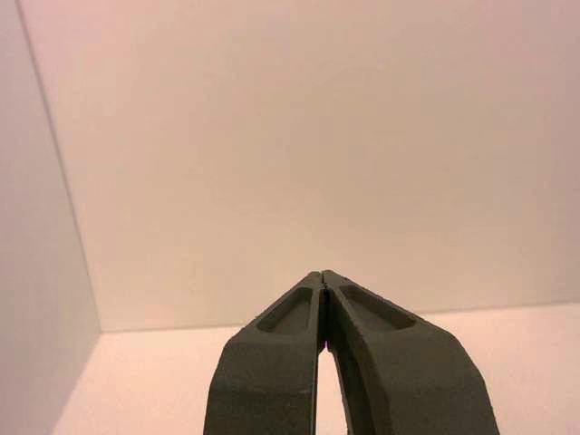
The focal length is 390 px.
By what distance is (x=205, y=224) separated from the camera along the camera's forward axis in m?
0.586

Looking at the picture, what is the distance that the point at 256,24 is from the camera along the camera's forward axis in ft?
1.562

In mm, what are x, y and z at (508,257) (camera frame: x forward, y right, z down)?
(651, 369, 68)

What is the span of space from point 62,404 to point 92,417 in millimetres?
50

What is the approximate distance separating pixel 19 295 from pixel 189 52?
1.168ft

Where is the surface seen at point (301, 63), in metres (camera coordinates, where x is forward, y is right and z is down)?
(0.497, 0.015, -0.194)

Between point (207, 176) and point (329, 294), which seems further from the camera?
point (207, 176)

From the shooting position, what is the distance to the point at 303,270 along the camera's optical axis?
636mm

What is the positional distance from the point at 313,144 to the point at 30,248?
0.382m

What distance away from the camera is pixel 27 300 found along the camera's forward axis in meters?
0.474

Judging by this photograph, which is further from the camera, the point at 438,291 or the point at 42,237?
the point at 438,291

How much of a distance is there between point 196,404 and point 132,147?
36.2 centimetres

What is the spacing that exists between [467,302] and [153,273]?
535 mm

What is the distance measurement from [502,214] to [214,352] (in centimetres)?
50.5

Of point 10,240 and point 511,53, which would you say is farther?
point 511,53

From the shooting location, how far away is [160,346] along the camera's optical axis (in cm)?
62.7

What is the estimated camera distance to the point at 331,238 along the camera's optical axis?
24.12 inches

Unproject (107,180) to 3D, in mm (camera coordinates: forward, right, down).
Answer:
(556, -257, -52)

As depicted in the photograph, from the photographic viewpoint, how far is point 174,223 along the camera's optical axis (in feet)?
1.916

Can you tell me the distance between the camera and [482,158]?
1.877 feet

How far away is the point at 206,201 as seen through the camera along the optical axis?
570 mm

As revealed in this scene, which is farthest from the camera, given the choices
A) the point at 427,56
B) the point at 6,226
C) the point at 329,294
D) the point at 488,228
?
the point at 488,228

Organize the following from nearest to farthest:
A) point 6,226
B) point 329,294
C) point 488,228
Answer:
point 329,294, point 6,226, point 488,228
